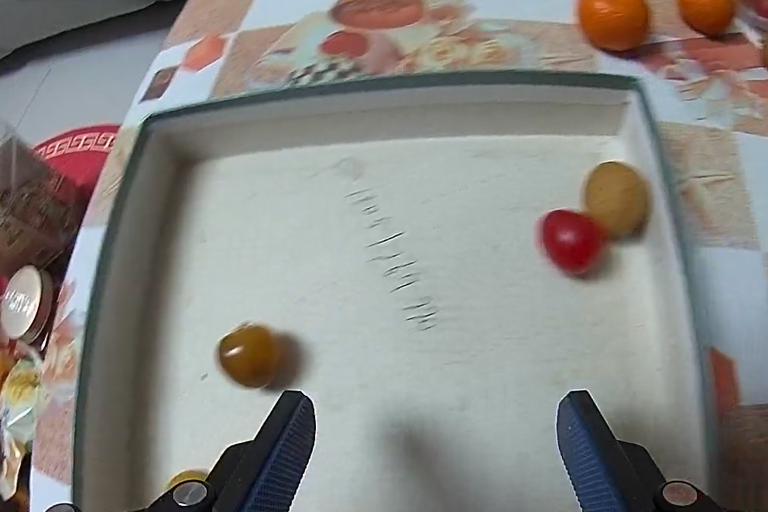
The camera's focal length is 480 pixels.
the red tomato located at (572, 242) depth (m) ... 0.155
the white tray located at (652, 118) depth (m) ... 0.157
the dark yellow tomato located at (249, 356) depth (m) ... 0.147
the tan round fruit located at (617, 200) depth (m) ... 0.157
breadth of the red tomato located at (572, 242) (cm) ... 2.5
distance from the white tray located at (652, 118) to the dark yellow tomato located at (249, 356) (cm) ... 16.5
